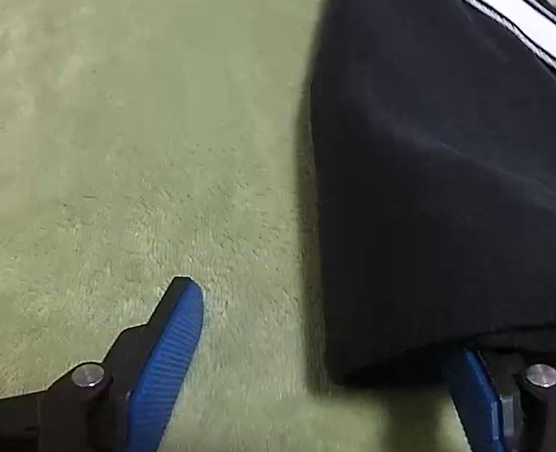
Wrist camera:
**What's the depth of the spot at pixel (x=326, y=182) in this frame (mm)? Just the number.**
136

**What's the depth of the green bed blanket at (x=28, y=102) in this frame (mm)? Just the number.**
143

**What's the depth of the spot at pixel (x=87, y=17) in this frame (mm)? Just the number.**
172

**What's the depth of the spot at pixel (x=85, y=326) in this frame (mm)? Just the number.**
110

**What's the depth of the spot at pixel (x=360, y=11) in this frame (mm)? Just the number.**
164

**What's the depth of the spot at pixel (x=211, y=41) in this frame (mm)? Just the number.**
176

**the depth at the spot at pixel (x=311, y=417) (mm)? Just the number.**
110

